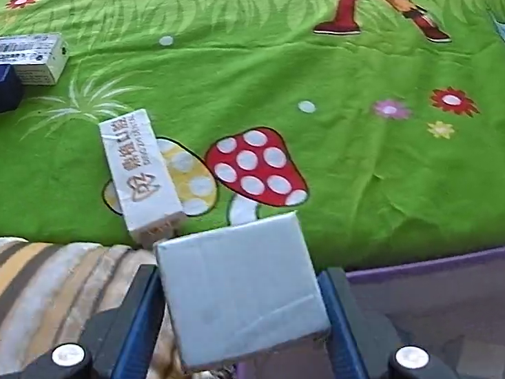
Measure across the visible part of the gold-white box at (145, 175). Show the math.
Real size ≈ 3.1 cm
Edges: (113, 188), (166, 168)
Size in pixels = √((166 - 113)² + (188 - 168)²) = 57 px
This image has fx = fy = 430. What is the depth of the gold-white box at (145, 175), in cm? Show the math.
Depth = focal length × real size / size in pixels = 430 × 3.1 / 57 = 23.4 cm
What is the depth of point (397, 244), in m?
0.215
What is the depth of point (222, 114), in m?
0.267
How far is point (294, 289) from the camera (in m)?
0.104
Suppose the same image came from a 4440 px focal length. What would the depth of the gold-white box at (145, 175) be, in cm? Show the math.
Depth = focal length × real size / size in pixels = 4440 × 3.1 / 57 = 241.5 cm
